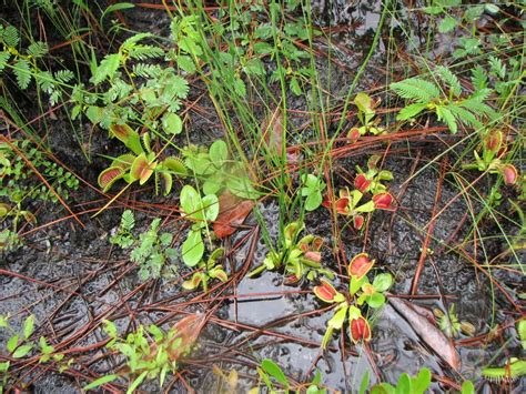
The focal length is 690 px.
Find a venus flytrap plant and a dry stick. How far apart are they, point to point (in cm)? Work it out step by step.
Venus flytrap plant: pixel (354, 299), depth ≈ 66.7 cm
Dry stick: pixel (428, 230), depth ≈ 70.2 cm
Offset across the image ≈ 10.3 cm
Depth offset = 70.2 − 66.7 = 3.5 cm
Distance = √(offset across the image² + depth offset²) = √(10.3² + 3.5²) = 10.9 cm
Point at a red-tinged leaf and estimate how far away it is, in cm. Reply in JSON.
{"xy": [427, 332], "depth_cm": 65.0}
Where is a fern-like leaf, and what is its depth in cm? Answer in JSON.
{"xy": [416, 90], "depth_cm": 66.8}
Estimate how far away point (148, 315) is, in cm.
68.7
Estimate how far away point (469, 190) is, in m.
0.719
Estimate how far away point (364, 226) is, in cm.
70.5
